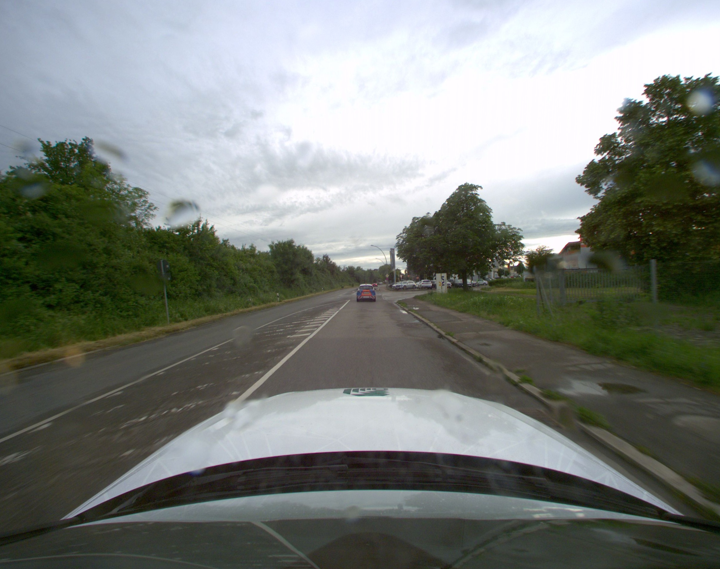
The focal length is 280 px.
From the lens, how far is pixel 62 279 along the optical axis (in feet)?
37.6

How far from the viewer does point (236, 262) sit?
32.0 m

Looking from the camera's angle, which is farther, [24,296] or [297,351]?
[24,296]

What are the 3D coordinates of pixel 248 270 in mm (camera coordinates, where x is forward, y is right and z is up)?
(32047, -12935, 1560)

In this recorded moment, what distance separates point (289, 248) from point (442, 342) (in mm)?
36664

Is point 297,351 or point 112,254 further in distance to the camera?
point 112,254

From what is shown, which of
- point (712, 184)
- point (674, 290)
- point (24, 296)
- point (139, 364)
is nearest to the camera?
point (139, 364)

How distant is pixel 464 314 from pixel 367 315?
14.2ft

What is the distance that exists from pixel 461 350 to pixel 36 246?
16913 mm

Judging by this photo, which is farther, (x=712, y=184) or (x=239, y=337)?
(x=712, y=184)

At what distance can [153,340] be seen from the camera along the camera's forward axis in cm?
940

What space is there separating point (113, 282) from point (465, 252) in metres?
25.0

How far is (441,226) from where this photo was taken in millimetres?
26201

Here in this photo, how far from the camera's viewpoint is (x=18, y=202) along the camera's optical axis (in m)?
12.9

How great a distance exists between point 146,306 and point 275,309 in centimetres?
747

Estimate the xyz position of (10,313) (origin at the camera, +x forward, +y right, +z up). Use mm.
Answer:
(9219, -11556, -928)

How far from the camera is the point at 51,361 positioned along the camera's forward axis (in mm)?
6839

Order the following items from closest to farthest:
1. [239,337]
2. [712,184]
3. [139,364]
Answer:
[139,364] → [239,337] → [712,184]

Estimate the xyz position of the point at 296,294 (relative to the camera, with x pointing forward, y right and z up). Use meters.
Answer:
(41.10, -9.37, -1.43)

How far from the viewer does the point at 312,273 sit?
189ft

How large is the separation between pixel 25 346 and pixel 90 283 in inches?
200

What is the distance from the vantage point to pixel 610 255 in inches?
670

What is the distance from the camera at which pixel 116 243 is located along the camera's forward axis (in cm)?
1643
